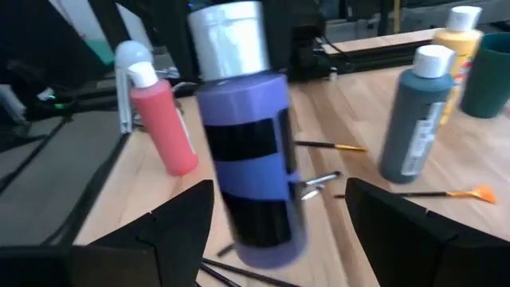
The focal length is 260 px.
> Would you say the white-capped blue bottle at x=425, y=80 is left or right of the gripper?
Right, judging by the image.
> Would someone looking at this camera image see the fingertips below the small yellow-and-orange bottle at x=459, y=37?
Yes.
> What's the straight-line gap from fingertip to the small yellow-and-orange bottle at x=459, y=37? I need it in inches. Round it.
About 14 in from the small yellow-and-orange bottle at x=459, y=37.
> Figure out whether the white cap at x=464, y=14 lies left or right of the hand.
Right, as far as I can tell.
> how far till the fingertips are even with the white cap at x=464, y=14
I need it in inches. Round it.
10 in in the pointing direction.
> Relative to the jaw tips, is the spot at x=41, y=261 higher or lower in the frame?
The spot at x=41, y=261 is lower in the frame.
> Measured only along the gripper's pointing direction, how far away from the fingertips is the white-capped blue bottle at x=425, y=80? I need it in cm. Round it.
Looks like 16 cm.
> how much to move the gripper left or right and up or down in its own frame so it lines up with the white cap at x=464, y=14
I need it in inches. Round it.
Aligning the claw with the white cap at x=464, y=14 in gripper coordinates takes 9 in right and 4 in up.
